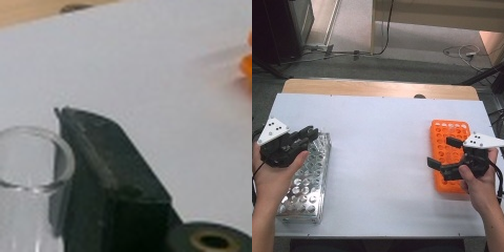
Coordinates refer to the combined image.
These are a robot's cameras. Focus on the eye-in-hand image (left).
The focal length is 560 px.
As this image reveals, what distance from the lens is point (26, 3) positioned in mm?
568

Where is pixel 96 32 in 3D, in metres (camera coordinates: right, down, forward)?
(-0.028, -0.083, 0.511)

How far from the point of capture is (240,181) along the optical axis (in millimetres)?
399

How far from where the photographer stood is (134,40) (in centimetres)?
51.9

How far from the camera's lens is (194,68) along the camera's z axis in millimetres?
503

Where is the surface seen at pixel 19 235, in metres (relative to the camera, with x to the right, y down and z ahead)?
(-0.018, 0.018, 0.092)

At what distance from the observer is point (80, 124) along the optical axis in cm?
10.4

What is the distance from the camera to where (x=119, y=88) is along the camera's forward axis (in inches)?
17.73

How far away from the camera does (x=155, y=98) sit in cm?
45.0

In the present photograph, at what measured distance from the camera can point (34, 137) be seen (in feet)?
0.328

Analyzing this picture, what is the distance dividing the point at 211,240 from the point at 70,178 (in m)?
0.026

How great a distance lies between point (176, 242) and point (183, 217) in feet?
0.926

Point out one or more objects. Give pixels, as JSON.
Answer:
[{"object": "clear empty test tube", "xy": [19, 238]}]
